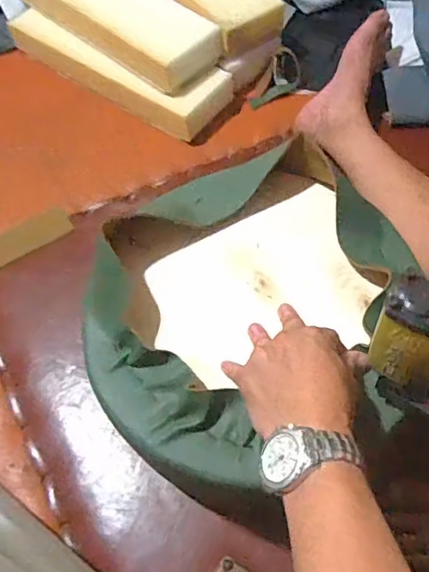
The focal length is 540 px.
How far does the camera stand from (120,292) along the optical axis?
558 mm

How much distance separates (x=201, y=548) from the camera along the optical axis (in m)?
0.60

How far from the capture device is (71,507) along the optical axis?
2.102ft

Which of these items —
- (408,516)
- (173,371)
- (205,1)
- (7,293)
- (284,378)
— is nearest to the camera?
(284,378)

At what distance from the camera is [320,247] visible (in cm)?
57.0

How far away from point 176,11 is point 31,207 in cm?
37.3

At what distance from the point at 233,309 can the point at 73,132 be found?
48.9 cm

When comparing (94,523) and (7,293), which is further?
(7,293)

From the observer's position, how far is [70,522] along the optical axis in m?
0.63

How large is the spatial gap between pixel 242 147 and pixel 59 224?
0.30m

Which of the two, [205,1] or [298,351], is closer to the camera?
[298,351]

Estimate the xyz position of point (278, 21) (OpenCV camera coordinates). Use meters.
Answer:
(0.106, -0.428, 0.857)

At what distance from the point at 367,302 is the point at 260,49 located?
0.53 metres

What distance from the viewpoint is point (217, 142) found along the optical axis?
87.8 cm

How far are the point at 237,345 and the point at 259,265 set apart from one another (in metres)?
0.09

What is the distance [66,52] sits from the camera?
2.912 feet

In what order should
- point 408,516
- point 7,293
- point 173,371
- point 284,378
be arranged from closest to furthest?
point 284,378
point 173,371
point 408,516
point 7,293

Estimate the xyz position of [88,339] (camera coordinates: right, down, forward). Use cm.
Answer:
(-11.6, 4.9, 53.6)

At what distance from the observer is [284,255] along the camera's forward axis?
1.874 feet

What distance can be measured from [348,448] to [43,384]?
1.493 feet

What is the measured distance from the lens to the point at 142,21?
0.83 meters

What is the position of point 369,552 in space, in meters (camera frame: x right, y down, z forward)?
(0.089, 0.151, 0.305)

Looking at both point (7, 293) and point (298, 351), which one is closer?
point (298, 351)
